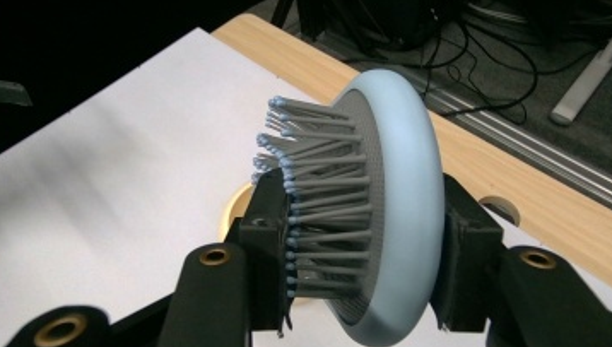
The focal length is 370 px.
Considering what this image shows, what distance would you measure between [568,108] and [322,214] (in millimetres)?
1474

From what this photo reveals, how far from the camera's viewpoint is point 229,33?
0.665 meters

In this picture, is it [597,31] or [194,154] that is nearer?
[194,154]

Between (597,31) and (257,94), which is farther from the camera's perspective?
(597,31)

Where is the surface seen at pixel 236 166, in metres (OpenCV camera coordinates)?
(-0.087, -0.009, 0.472)

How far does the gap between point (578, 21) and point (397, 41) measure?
720mm

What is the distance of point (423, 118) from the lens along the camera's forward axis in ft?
0.267

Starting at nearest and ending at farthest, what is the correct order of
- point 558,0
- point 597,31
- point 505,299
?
point 505,299, point 558,0, point 597,31

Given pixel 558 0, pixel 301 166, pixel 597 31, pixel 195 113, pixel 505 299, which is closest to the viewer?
pixel 505 299

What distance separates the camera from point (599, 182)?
1.110 m

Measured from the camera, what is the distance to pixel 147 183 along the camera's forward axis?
18.71 inches

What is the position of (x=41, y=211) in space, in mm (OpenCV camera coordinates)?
(-333, 47, 473)

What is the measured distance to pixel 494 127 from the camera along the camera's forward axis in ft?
4.172

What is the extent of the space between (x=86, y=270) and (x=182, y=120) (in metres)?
0.225

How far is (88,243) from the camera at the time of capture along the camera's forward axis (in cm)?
43.9

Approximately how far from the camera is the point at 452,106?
1359mm

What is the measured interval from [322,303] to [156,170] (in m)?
0.276

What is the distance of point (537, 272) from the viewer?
6.4 centimetres

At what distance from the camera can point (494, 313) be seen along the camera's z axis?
0.073 meters

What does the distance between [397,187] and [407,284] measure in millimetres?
20

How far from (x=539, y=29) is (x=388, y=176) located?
1627 millimetres

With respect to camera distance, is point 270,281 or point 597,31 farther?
point 597,31

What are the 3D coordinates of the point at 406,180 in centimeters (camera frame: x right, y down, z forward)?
(2.1, 0.1, 7.6)
